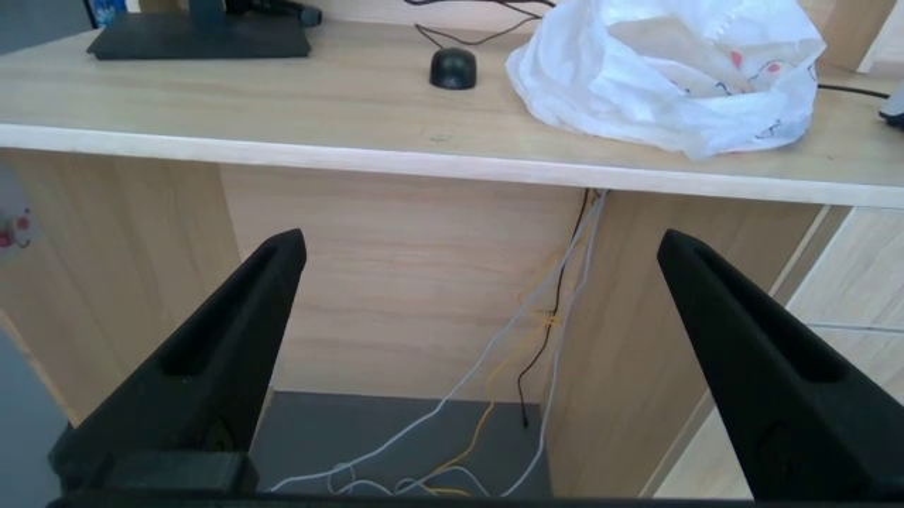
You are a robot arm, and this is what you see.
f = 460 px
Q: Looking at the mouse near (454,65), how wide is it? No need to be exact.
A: 5 centimetres
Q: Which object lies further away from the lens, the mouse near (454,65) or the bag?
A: The mouse
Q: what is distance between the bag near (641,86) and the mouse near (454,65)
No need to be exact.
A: 23 centimetres
